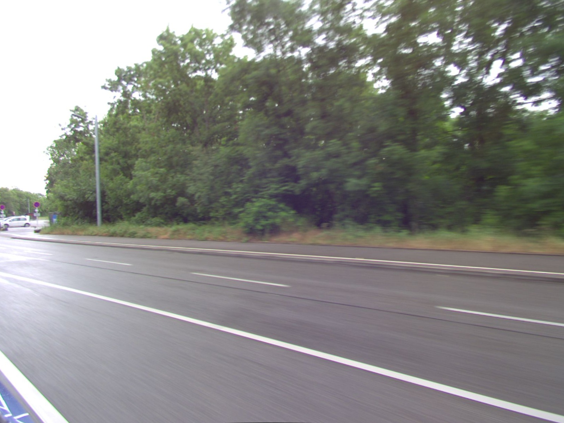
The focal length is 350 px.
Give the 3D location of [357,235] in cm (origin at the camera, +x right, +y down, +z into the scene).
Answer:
(302, 93, 1410)

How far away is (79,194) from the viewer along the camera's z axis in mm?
28687

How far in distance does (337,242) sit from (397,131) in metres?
4.79

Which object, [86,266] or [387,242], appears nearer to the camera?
[86,266]

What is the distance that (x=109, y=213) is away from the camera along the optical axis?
29.6 metres

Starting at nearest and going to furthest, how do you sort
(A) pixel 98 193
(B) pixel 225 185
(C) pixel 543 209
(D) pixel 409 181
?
(C) pixel 543 209
(D) pixel 409 181
(B) pixel 225 185
(A) pixel 98 193

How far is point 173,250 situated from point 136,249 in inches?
97.4

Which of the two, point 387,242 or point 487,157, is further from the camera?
point 487,157

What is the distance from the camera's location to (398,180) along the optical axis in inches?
663

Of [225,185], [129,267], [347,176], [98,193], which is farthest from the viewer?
[98,193]

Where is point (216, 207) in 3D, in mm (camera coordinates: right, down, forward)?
(-3732, -244, 19764)

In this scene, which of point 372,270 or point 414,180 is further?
point 414,180

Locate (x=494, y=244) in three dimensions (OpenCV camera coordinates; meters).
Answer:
(6.42, 0.97, 10.85)

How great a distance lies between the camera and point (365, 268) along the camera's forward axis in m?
9.75

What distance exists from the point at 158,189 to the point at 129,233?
325 cm

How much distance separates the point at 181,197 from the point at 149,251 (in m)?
8.03

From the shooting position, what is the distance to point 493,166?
14.2 m

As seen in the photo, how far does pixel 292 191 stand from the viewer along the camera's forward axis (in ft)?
55.4

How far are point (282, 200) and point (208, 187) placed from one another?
4575mm

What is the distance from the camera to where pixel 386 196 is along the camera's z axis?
49.1ft

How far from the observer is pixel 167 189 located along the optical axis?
22.4 m

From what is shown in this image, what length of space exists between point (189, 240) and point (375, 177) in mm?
10054

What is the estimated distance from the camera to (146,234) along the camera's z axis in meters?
21.0
